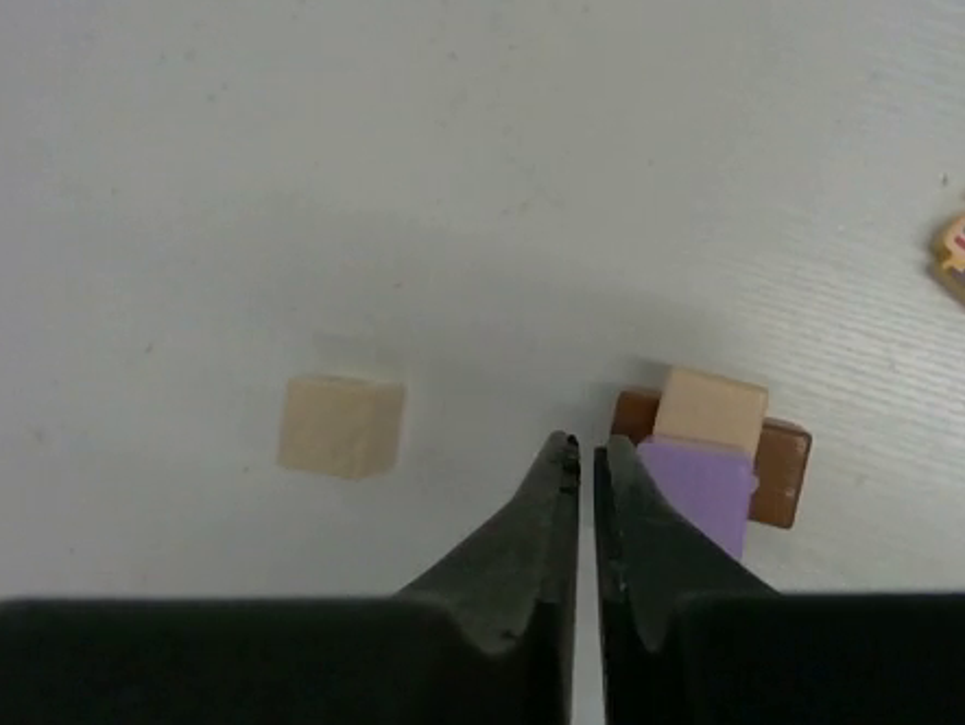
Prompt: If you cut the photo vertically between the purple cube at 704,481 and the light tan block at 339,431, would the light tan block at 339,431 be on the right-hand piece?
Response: No

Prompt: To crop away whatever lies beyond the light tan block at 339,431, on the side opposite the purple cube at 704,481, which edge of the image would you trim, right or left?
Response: Left

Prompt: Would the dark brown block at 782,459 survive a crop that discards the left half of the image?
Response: Yes

